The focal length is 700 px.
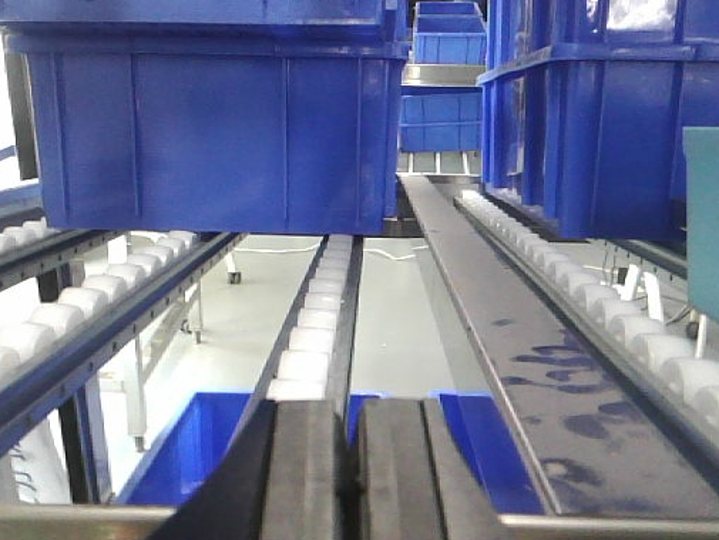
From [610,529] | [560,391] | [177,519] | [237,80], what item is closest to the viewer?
[177,519]

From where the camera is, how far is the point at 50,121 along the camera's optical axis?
0.611 m

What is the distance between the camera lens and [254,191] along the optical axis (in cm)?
63.2

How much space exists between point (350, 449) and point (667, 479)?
152 millimetres

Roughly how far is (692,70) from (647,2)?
0.070 m

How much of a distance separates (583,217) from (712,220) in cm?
22.6

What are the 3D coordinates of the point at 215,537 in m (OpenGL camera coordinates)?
(-0.016, -0.029, -0.077)

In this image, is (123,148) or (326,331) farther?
(123,148)

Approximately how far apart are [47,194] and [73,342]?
296 mm

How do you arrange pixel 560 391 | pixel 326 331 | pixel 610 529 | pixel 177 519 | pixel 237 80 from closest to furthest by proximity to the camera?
pixel 177 519 < pixel 610 529 < pixel 560 391 < pixel 326 331 < pixel 237 80

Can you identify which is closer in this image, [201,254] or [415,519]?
[415,519]

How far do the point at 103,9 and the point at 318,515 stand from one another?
0.550m

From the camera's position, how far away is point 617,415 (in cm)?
25.3

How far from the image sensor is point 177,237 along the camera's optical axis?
635mm

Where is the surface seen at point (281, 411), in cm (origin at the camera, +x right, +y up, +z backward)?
(-1.2, -2.2, -10.8)

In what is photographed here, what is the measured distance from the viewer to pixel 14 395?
1.057ft

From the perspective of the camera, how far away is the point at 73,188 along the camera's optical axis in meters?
0.636

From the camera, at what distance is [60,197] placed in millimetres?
638

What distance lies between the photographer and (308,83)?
23.51 inches

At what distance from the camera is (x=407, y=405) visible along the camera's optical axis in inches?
4.29

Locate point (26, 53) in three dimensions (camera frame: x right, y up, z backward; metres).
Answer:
(-0.289, 0.188, -0.599)

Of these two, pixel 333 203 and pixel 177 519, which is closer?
pixel 177 519

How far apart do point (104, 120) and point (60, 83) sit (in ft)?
0.159
